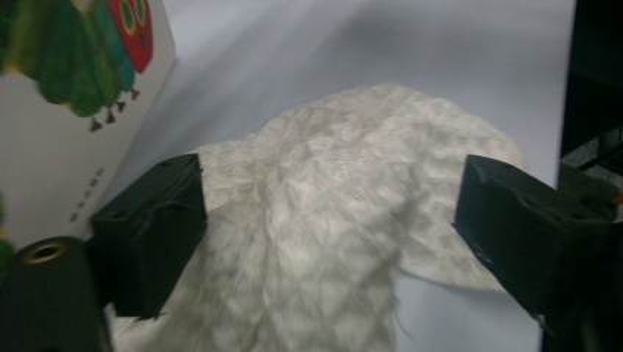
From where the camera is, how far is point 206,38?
0.19 meters

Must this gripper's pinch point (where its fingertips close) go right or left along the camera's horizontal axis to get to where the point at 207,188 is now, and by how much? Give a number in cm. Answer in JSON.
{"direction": "left", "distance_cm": 4.8}

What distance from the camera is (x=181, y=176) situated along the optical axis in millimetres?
83

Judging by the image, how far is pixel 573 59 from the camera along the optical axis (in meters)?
0.26

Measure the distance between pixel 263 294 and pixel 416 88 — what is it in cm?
16.3

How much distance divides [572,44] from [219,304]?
33.4cm

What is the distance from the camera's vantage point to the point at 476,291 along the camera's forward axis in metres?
0.14

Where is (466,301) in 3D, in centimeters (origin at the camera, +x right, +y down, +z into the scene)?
(6.9, 5.6, 14.1)

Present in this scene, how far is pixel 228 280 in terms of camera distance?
0.09 metres

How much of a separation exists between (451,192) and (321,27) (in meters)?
0.14

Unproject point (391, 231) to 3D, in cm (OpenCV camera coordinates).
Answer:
(2.2, 1.5, 8.9)

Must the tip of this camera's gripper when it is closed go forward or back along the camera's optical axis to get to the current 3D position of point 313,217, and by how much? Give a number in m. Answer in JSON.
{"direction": "back", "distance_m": 0.027}

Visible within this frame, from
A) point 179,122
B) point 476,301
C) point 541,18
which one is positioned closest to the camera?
point 476,301

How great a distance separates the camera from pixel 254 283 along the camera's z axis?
0.290 ft

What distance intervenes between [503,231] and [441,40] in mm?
186

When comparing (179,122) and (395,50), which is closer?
(179,122)

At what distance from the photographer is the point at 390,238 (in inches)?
3.46

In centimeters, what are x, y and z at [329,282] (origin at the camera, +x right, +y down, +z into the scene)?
(0.5, 2.6, 7.9)

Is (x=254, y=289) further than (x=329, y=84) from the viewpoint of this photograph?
No

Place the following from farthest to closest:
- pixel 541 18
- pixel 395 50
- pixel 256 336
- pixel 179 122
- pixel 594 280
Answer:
pixel 541 18, pixel 395 50, pixel 179 122, pixel 256 336, pixel 594 280

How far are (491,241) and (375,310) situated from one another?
0.116 feet

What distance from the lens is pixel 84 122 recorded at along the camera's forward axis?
0.12 m

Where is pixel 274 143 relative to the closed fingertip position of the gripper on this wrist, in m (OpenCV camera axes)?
(-0.027, -0.017, 0.037)

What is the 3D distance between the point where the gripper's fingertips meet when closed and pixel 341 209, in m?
0.03

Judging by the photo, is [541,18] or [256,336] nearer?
[256,336]

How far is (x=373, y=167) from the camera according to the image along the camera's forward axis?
97mm
